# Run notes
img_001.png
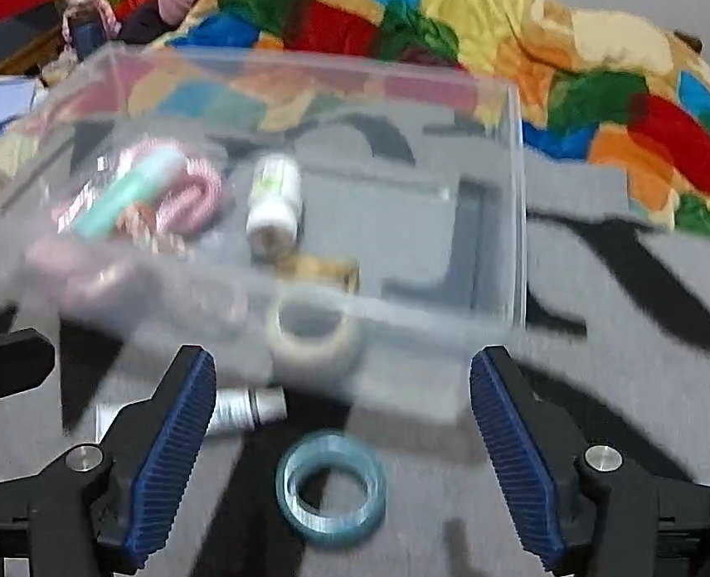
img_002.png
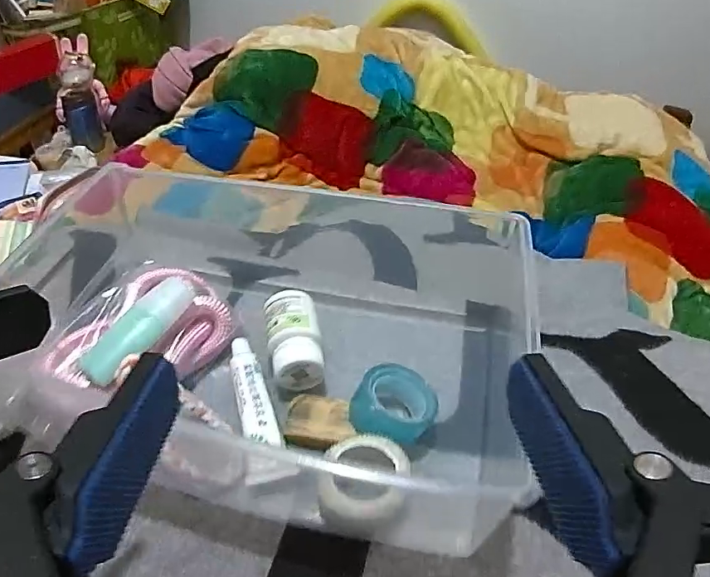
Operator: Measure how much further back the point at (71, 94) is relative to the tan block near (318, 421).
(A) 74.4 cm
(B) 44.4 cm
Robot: A
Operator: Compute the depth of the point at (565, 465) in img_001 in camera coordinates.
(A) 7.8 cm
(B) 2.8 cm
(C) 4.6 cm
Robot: A
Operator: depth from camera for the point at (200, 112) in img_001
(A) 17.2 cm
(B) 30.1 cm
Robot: B
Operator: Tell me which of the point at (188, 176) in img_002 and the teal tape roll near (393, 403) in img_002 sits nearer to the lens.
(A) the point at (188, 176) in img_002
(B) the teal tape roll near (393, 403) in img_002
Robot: B
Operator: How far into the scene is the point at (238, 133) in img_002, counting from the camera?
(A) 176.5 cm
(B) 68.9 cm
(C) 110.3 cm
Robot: B
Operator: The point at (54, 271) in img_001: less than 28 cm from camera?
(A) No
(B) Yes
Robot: B
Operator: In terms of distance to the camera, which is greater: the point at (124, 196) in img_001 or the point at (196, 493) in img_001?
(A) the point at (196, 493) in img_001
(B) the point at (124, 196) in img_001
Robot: B
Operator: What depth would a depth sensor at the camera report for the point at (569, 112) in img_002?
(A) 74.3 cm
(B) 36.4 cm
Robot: A
